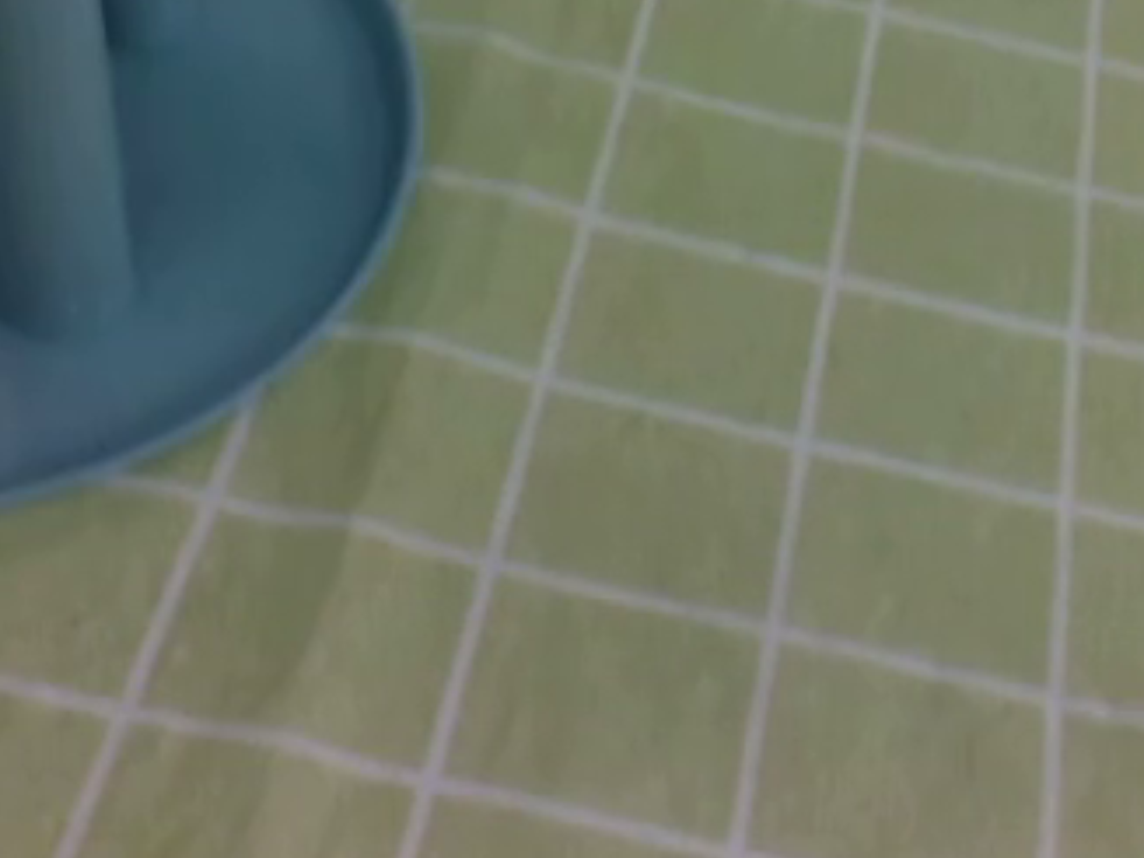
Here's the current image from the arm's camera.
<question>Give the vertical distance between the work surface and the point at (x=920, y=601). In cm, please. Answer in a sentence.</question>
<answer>The point at (x=920, y=601) is 0.0 cm above the work surface.</answer>
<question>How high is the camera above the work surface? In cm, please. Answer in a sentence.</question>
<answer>The camera is 30.7 cm above the work surface.</answer>
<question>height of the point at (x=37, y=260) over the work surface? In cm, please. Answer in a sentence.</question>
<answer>The point at (x=37, y=260) is 2.2 cm above the work surface.</answer>
